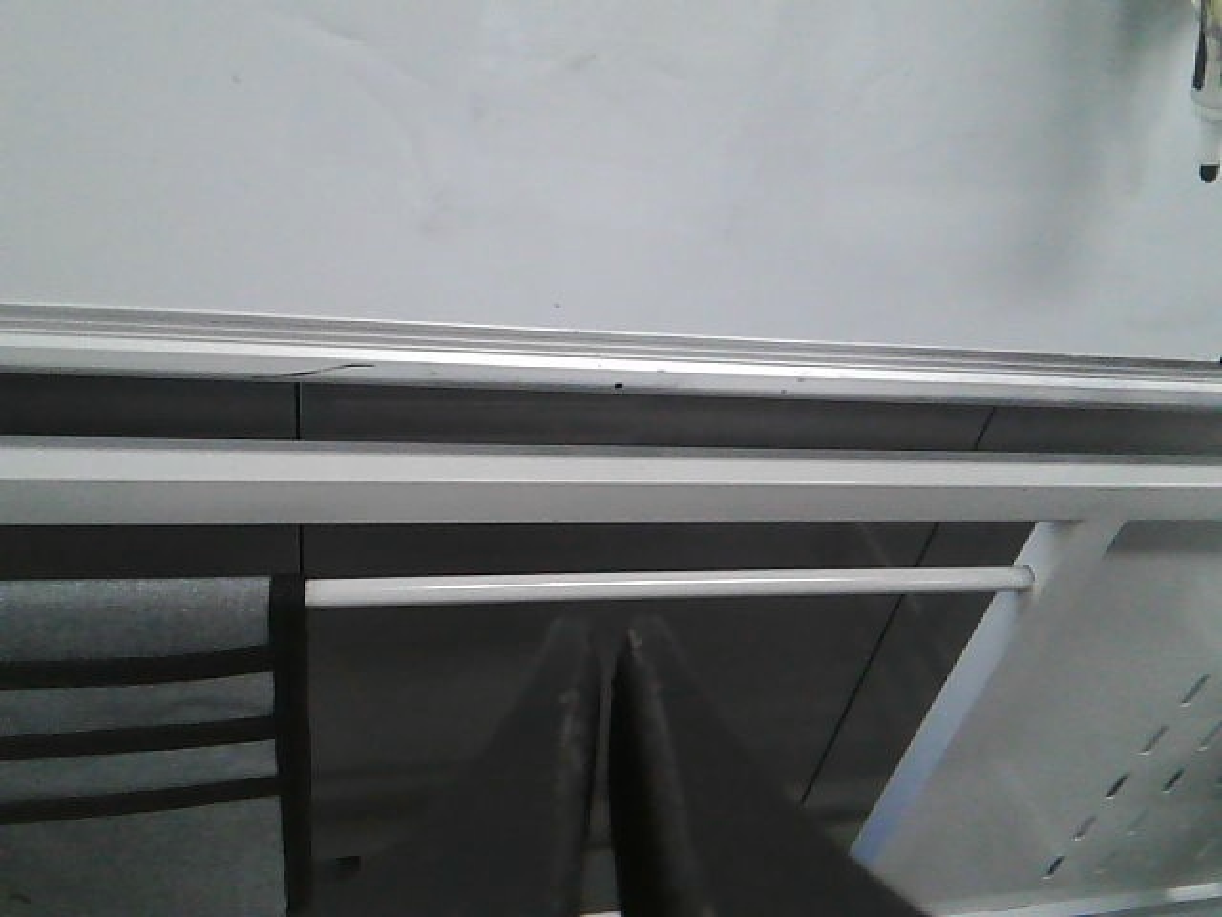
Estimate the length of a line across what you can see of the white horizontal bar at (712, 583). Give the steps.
True size ≈ 28.9 cm
Endpoints: (306, 593), (1031, 576)
Size in pixels = √((1031 − 306)² + (593 − 576)²) = 725 px
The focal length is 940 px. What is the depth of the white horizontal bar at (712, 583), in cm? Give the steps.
Depth = focal length × true size / size in pixels = 940 × 28.9 / 725 = 37.5 cm
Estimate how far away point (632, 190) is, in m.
0.26
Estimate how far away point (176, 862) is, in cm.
39.7
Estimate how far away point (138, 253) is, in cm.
24.3
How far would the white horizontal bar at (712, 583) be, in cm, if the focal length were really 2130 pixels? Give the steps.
Depth = focal length × true size / size in pixels = 2130 × 28.9 / 725 = 84.9 cm
